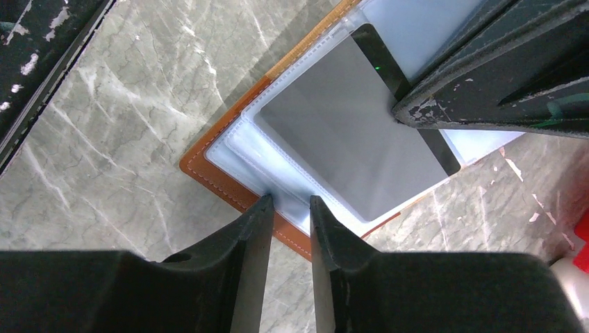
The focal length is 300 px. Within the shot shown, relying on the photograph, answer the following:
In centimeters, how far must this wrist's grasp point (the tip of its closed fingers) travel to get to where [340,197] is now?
2.7

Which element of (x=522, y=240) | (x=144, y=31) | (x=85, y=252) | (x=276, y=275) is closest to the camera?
(x=85, y=252)

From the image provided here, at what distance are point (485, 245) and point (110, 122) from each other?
0.233m

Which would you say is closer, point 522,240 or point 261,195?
point 261,195

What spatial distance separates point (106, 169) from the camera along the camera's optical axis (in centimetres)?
13.1

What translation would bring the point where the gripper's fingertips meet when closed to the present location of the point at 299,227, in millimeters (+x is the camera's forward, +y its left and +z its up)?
(13, -6, -15)

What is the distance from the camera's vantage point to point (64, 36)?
0.107m

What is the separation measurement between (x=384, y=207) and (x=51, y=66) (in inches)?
6.12

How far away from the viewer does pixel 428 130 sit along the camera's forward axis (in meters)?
0.135

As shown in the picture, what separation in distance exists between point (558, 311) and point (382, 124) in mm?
110

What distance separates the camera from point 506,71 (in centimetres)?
9.1

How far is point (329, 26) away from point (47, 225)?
15.3 cm

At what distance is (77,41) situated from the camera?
10.9 cm

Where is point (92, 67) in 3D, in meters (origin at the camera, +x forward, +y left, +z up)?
(0.113, 0.079, 0.037)

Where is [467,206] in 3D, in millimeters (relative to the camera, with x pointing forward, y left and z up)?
(185, -103, -26)

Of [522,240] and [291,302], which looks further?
[522,240]

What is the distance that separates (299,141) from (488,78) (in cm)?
7.4

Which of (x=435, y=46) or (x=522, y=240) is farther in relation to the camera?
(x=522, y=240)

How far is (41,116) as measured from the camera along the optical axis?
0.117 metres

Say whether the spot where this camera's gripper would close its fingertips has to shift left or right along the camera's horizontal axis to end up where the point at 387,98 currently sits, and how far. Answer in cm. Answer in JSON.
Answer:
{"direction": "right", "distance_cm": 4.3}

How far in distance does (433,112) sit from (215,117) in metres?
0.089

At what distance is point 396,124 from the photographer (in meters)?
0.134

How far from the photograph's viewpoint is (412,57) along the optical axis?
124mm

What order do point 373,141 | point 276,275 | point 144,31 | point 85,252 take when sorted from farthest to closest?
point 276,275 → point 373,141 → point 144,31 → point 85,252

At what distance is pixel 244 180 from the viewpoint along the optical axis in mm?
144

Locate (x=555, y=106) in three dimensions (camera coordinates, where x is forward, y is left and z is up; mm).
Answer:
(95, -82, 19)

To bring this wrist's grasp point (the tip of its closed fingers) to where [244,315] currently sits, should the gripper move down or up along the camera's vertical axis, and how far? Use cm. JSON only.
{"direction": "down", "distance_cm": 2.3}
